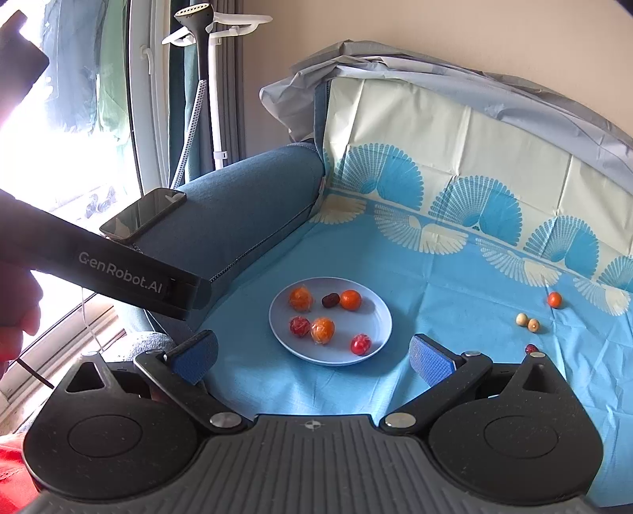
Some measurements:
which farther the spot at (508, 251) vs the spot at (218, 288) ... the spot at (508, 251)
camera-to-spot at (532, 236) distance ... 644 mm
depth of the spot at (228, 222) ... 513 mm
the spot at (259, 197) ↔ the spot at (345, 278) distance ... 241 mm
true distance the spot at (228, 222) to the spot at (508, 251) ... 695 mm
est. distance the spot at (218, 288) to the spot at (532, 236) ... 782 mm
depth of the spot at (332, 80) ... 730 mm
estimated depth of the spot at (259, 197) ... 596 mm
